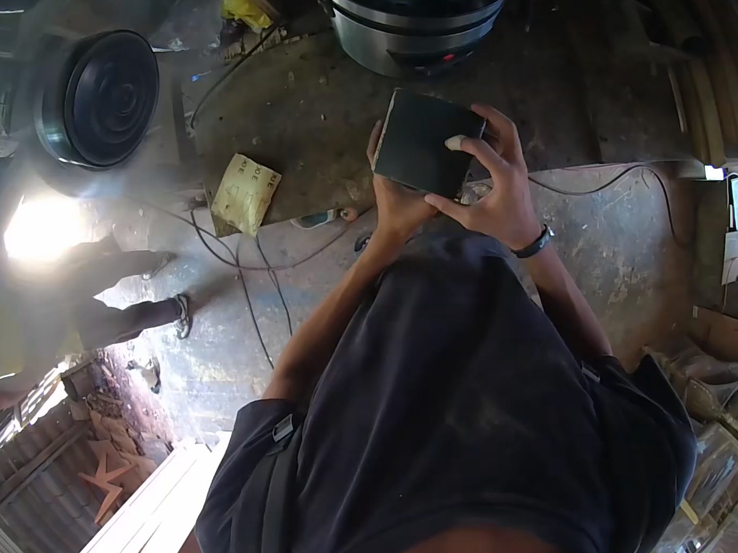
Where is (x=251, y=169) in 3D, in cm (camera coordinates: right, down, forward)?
(-18.4, -16.6, 47.1)

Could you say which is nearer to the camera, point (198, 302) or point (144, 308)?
point (144, 308)

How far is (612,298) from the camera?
4.645 ft

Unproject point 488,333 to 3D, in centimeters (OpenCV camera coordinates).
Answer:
(11.6, 5.6, 30.0)

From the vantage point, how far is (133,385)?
1.818 meters

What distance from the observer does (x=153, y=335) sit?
1.651m

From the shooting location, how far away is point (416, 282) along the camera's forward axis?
0.396 meters

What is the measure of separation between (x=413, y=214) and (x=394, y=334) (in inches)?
6.70

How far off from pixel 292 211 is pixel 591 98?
0.552 metres

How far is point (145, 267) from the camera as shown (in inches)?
60.63

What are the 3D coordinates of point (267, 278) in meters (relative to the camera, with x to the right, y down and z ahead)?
(-0.479, 0.010, 1.503)

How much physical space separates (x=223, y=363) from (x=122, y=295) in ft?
2.838

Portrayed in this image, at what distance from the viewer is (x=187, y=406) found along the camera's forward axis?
1.702 meters

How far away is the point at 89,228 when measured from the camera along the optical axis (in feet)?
5.926

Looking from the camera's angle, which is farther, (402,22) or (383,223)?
(383,223)

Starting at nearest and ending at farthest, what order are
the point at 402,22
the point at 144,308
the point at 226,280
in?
the point at 402,22
the point at 144,308
the point at 226,280

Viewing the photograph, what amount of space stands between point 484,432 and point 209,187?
1.721ft

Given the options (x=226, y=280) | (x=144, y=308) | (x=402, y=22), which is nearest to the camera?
(x=402, y=22)

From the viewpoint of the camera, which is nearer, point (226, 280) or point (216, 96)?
point (216, 96)

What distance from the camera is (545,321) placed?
31.2 cm

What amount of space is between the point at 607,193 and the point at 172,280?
7.663 feet

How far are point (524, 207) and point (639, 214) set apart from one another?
1629mm

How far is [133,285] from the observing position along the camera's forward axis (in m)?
1.688
